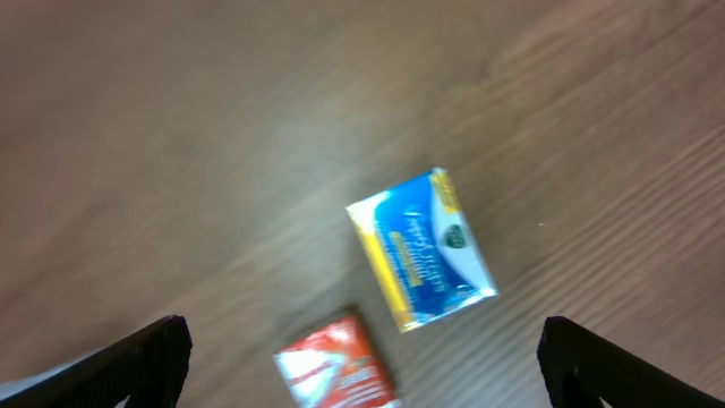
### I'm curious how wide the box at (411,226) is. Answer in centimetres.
8 centimeters.

